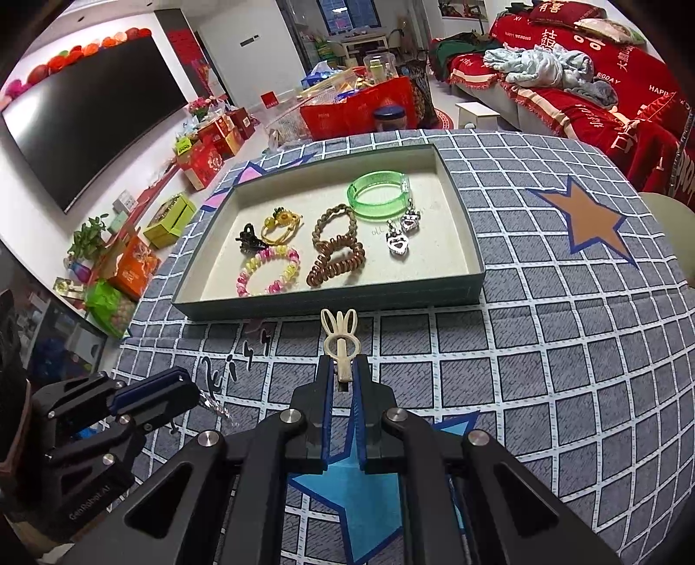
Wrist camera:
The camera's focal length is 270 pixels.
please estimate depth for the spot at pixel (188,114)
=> Roughly 2137 mm.
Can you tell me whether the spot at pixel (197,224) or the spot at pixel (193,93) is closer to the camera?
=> The spot at pixel (197,224) is closer.
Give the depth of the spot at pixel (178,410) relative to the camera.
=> About 124 mm.
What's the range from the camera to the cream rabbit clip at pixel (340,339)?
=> The depth is 135 mm.
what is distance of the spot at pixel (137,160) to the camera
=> Depth: 1576 mm.
